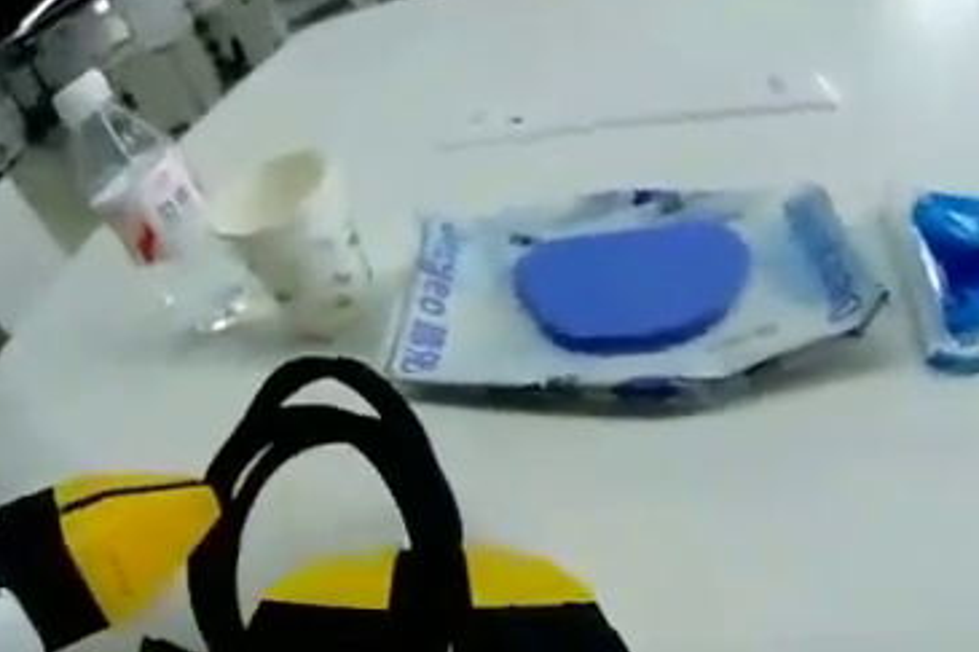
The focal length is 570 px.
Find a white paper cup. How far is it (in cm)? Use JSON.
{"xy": [307, 232], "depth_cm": 25.3}
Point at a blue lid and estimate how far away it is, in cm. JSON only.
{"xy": [634, 288], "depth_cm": 23.1}
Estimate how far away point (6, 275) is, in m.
1.58
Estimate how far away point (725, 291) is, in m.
0.21
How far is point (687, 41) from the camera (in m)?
0.41
